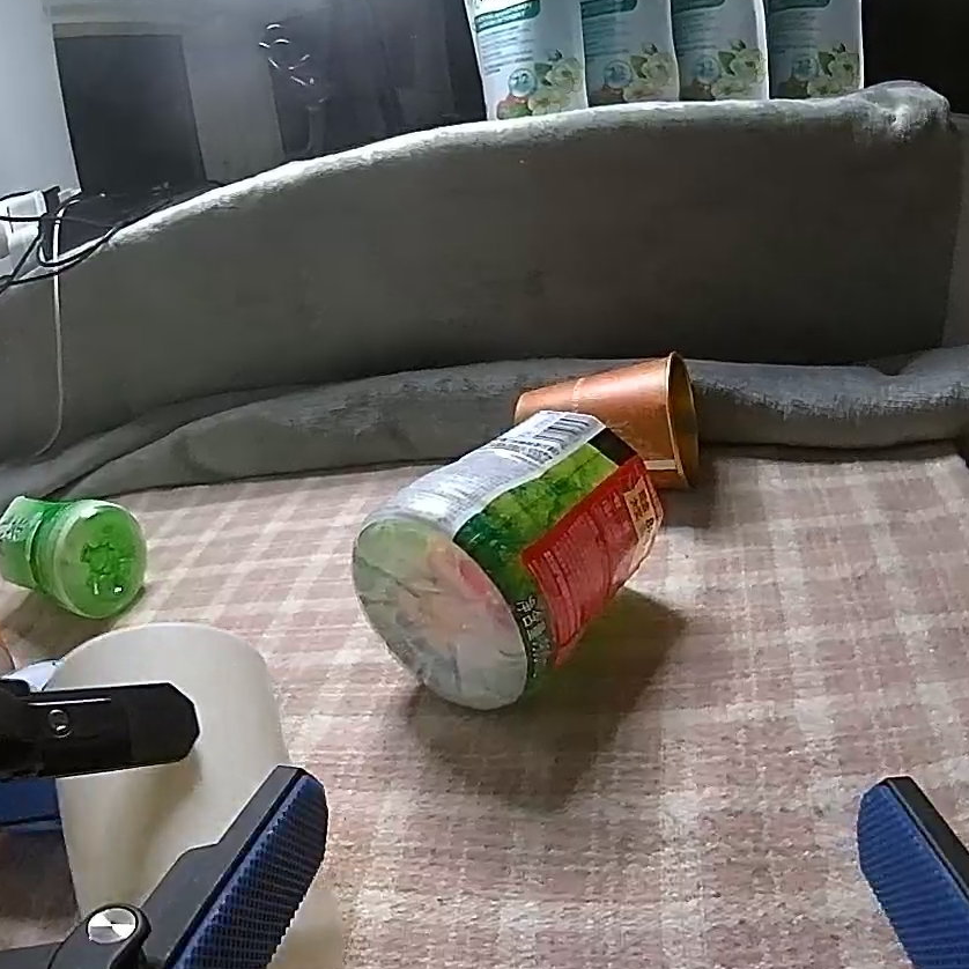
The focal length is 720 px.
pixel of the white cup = (179, 769)
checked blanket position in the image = (700, 781)
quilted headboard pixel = Quilted headboard not visible.
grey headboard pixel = (468, 226)
